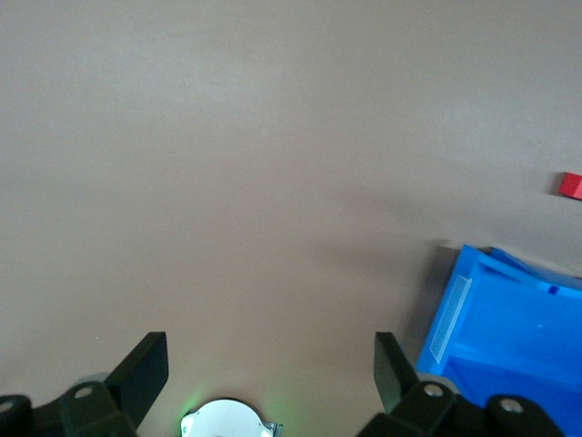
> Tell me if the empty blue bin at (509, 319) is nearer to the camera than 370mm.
no
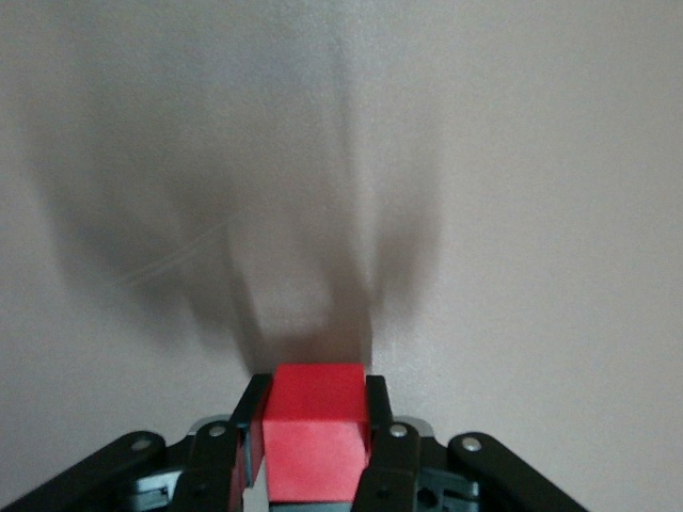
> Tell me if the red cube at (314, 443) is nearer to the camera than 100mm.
no
